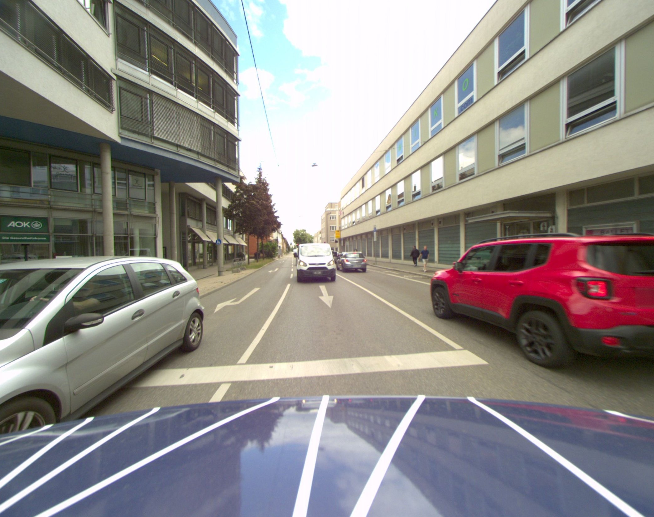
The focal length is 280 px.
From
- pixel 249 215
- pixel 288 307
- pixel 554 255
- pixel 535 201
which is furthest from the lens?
pixel 249 215

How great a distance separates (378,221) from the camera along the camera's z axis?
32.8 m

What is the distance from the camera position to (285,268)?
26.8 m

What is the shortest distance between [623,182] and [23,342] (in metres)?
14.2

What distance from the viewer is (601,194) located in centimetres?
992

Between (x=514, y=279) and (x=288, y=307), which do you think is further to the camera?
(x=288, y=307)

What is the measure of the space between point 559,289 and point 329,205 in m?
71.9

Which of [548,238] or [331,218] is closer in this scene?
[548,238]

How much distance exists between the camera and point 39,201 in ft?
43.5

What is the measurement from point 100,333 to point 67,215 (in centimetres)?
1580

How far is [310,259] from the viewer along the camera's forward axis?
1403 cm

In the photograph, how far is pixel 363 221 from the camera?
1579 inches

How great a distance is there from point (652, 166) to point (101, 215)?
877 inches

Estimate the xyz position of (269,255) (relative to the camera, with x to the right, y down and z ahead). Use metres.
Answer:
(-10.69, -0.53, 52.36)

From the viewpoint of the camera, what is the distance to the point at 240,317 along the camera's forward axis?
757cm

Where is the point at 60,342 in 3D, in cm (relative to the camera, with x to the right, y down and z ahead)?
(-225, 71, 240)

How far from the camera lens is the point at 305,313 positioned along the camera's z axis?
776cm

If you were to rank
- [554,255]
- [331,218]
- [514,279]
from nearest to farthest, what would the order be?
1. [554,255]
2. [514,279]
3. [331,218]

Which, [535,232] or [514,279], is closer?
[514,279]

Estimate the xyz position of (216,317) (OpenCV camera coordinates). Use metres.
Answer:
(-2.99, 1.58, 7.65)

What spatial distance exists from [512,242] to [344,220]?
139ft

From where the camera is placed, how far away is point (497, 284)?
14.8ft

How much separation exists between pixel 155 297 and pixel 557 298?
5374mm
